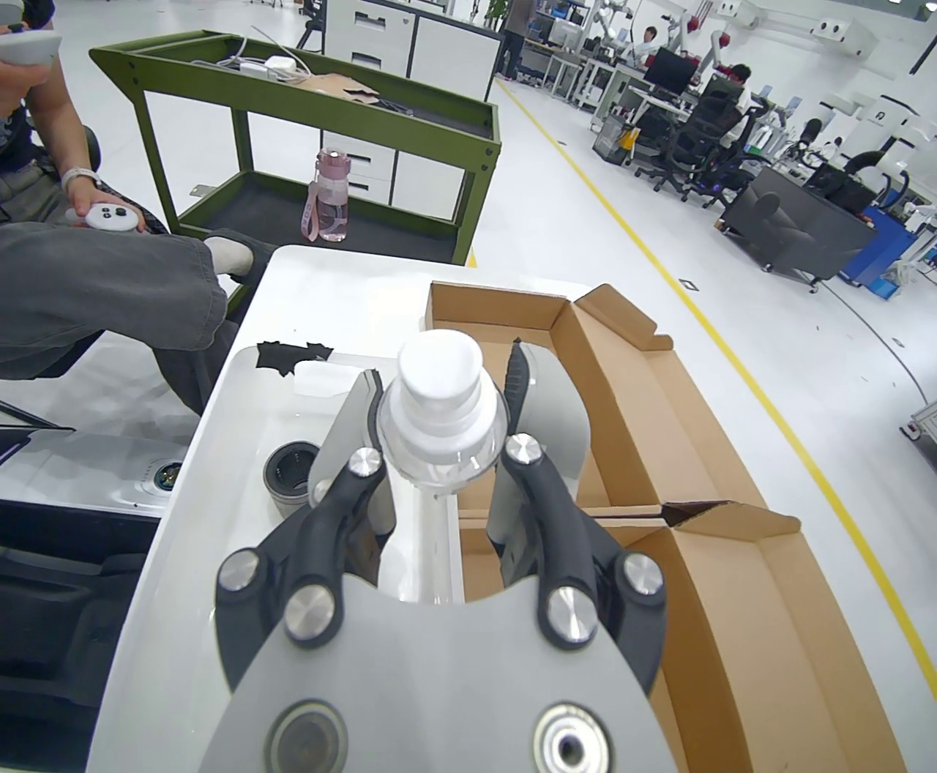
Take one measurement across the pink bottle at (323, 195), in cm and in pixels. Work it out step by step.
Physical span ~ 10.1 cm
Edge pixels: (307, 195), (347, 197)
Apparent span = sqrt((347 - 307)**2 + (197 - 195)**2) = 40 px
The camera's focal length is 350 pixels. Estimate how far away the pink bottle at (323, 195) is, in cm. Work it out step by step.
Distance from the camera = focal length * physical span / apparent span = 350 * 10.1 / 40 = 88.4 cm
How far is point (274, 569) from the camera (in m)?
0.071
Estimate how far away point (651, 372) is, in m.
0.590
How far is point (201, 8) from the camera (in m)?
3.943
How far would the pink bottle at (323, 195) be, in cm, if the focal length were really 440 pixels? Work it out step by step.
Distance from the camera = focal length * physical span / apparent span = 440 * 10.1 / 40 = 111.1 cm
